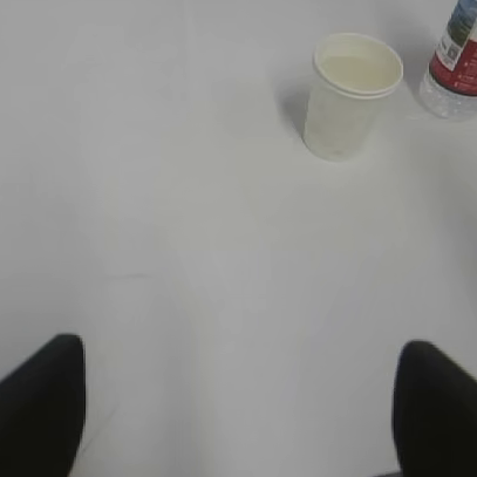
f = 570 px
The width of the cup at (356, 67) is 60 mm.
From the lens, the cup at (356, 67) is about 469 mm away.
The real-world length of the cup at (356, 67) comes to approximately 104 mm.
